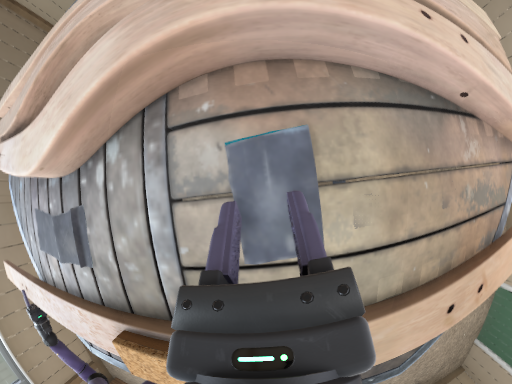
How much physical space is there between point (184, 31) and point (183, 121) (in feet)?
0.29

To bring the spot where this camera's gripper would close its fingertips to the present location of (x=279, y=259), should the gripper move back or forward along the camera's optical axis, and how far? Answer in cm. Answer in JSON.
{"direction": "forward", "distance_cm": 3.5}

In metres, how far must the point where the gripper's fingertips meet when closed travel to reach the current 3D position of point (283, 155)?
0.06

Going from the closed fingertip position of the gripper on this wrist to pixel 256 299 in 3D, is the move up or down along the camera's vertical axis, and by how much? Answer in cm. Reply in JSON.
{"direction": "down", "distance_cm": 2.8}

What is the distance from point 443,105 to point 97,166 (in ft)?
1.47

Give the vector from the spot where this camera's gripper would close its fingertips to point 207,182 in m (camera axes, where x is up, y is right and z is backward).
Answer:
(0.018, -0.049, -0.042)

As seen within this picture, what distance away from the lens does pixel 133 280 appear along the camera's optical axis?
0.18 meters

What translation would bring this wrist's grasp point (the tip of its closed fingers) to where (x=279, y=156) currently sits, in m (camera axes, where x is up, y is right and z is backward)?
(0.040, 0.015, -0.034)

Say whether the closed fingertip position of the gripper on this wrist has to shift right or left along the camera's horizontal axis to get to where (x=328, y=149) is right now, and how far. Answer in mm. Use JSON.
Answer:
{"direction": "right", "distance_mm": 60}

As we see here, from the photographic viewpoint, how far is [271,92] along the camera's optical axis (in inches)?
6.52

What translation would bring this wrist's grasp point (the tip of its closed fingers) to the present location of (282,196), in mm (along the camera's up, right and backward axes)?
(5, 18, -34)

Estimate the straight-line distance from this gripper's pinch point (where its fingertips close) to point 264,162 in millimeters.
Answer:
50

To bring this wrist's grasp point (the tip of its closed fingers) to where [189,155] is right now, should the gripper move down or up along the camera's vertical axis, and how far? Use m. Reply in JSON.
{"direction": "up", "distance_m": 0.044}

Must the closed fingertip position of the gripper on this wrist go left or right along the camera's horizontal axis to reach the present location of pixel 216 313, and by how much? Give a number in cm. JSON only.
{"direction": "left", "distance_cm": 1.9}

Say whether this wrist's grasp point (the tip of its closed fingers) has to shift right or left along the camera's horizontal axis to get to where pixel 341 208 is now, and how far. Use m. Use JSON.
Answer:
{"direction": "right", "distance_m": 0.071}

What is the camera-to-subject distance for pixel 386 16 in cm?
8.1

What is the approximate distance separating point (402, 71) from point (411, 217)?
15.3 centimetres

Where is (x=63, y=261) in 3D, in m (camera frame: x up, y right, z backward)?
(-0.120, -0.332, -0.199)

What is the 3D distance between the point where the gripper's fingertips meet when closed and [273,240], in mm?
50

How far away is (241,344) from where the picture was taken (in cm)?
4.7
